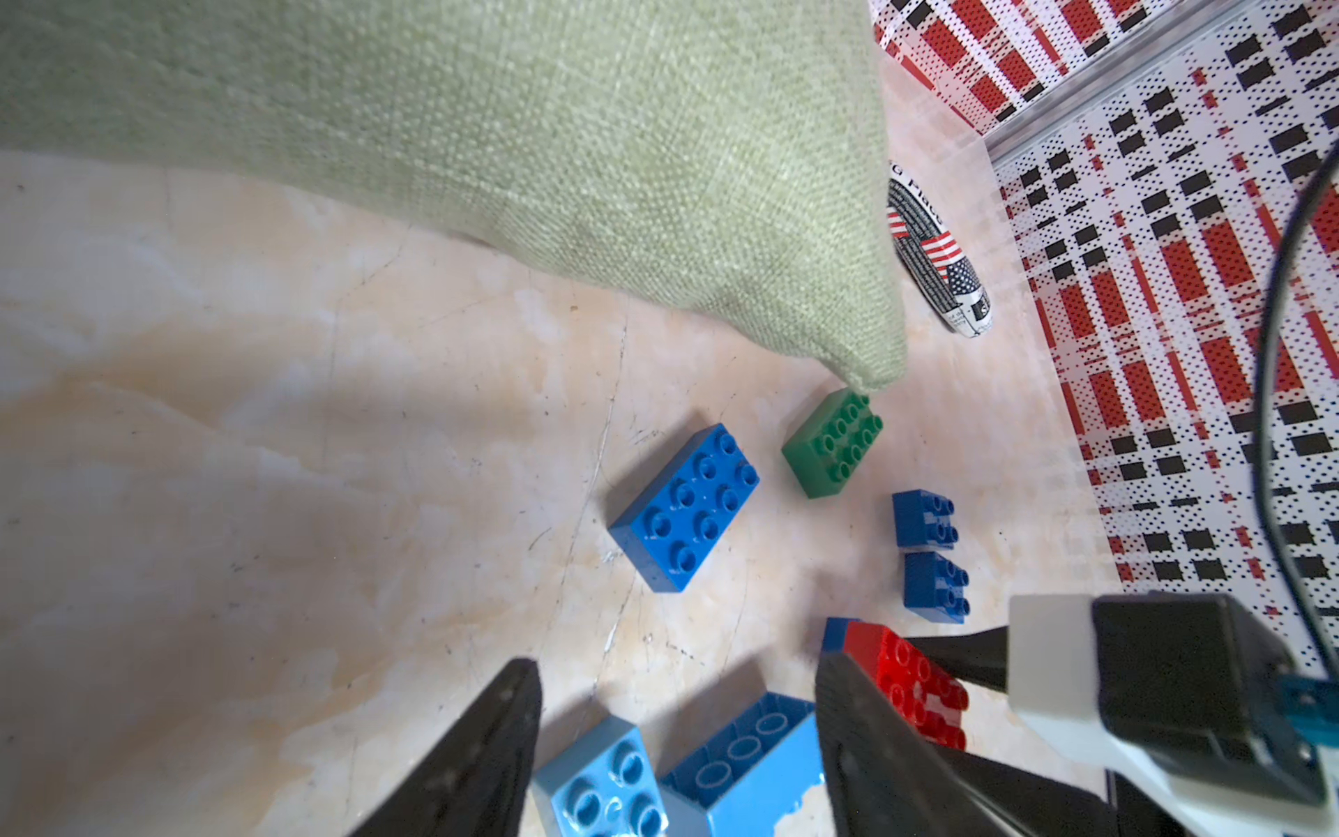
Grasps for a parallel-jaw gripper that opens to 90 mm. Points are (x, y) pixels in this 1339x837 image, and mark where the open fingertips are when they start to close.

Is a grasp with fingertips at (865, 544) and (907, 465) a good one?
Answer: No

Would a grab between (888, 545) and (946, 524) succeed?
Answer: Yes

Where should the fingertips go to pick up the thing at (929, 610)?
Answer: [[904, 481], [938, 637]]

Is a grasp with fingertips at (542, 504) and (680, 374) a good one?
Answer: No

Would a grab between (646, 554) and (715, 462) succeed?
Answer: No

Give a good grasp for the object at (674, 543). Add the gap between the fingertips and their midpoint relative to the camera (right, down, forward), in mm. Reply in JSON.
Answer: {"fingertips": [[645, 451], [720, 555]], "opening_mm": 55, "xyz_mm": [4, 37, 203]}

